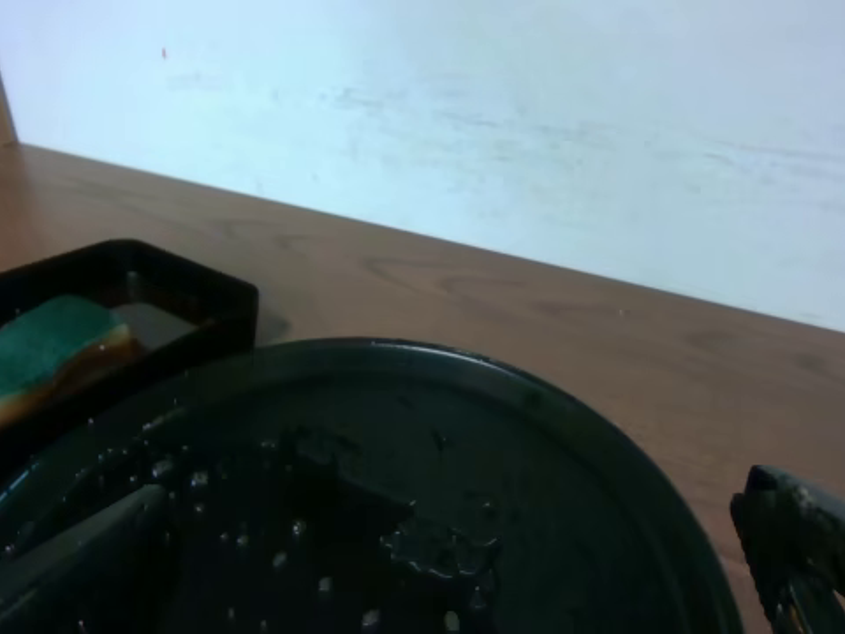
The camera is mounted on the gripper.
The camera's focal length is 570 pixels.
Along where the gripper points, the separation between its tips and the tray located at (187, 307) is 14 in.
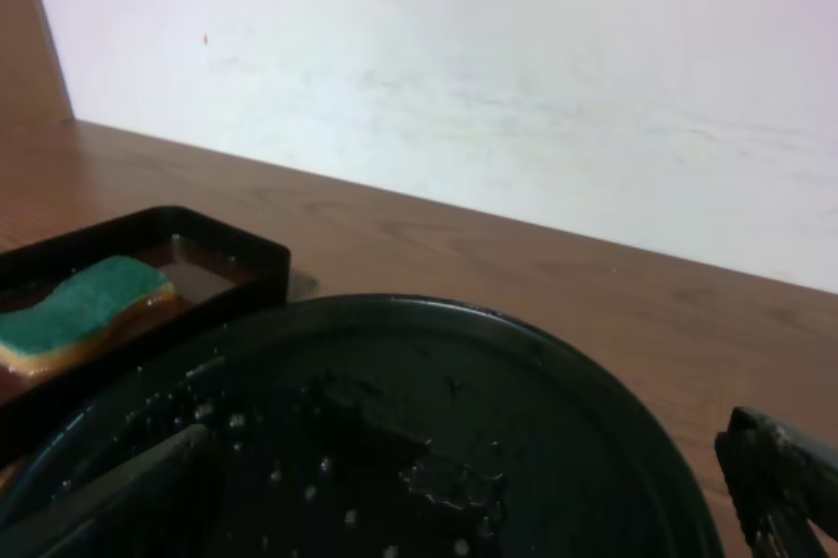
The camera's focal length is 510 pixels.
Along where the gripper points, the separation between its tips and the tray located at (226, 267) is 14 in.
